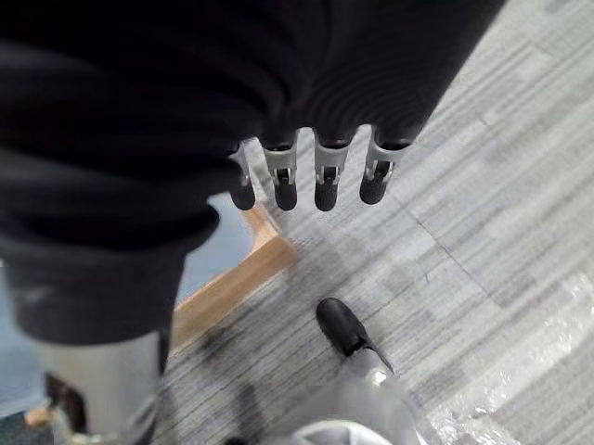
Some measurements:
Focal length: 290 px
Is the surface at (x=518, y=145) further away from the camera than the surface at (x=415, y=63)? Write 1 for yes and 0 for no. 1
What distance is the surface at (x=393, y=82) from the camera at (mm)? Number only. 72
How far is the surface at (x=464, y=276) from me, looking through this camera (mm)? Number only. 555
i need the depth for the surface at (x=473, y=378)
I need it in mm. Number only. 514
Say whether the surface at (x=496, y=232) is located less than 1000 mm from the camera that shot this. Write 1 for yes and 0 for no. 1
